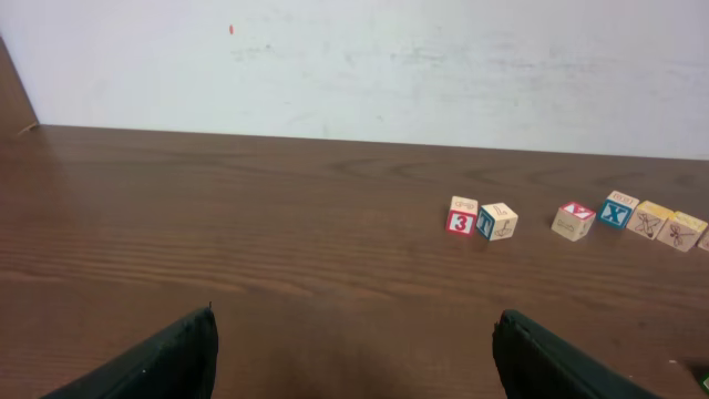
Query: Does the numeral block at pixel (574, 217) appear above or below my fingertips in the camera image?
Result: Above
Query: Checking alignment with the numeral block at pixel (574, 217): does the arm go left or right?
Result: Right
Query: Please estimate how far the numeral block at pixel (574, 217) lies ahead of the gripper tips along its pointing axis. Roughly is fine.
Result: Approximately 28 cm
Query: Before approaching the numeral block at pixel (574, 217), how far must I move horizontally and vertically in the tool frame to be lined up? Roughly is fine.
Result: 24 cm right and 12 cm down
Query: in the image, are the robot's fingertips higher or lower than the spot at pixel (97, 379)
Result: Higher
